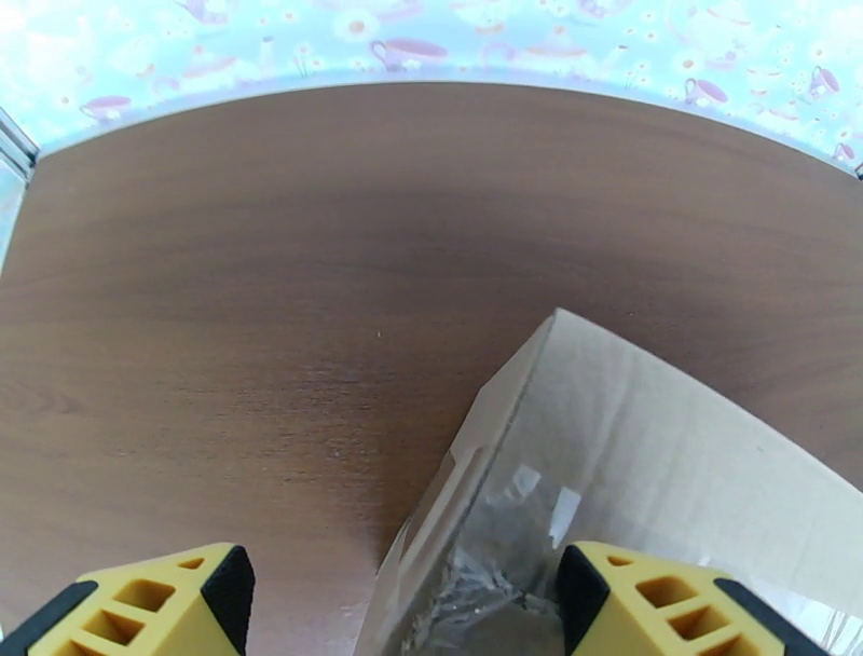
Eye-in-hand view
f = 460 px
To get the box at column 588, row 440 straight ahead of the gripper, up or down in its camera view?
up
If the gripper were to line up with the box, would it shift left or right?
right
